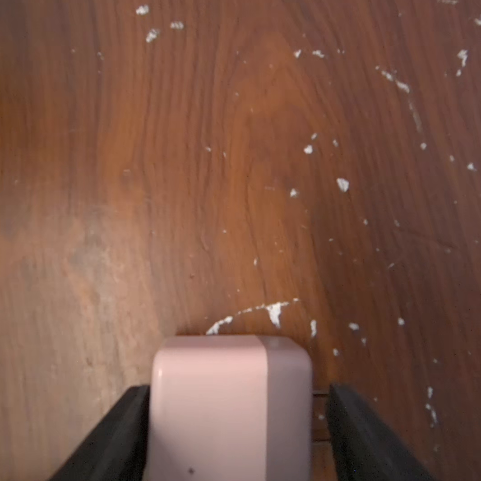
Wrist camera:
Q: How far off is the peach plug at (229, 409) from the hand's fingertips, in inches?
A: Estimated at 0.9 inches.
